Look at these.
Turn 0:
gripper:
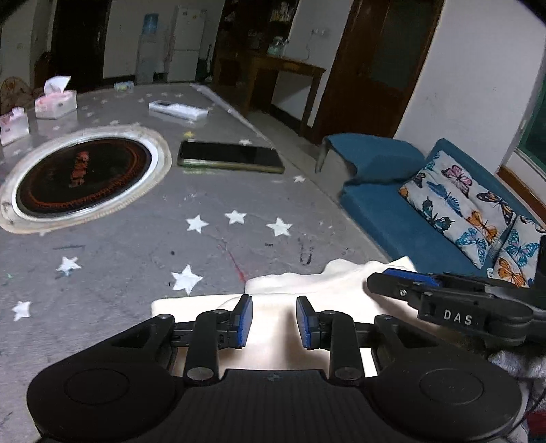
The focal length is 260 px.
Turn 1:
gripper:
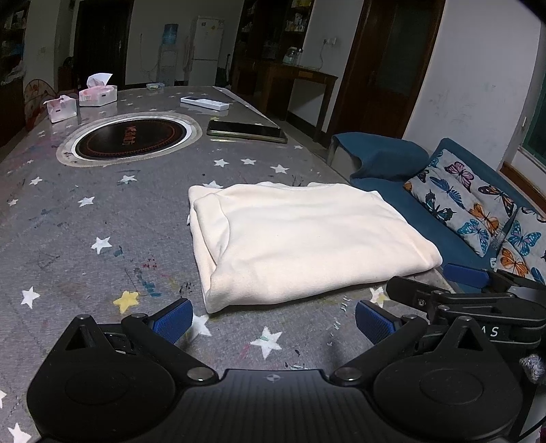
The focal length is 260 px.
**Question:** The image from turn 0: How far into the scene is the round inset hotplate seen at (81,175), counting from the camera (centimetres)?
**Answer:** 28.2

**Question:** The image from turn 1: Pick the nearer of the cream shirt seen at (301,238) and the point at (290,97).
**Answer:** cream shirt seen at (301,238)

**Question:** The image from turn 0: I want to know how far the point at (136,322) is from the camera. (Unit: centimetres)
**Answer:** 16.9

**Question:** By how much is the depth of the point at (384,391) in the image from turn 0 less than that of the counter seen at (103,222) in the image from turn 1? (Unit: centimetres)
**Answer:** 18.0

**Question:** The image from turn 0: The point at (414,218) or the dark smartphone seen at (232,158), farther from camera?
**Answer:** point at (414,218)

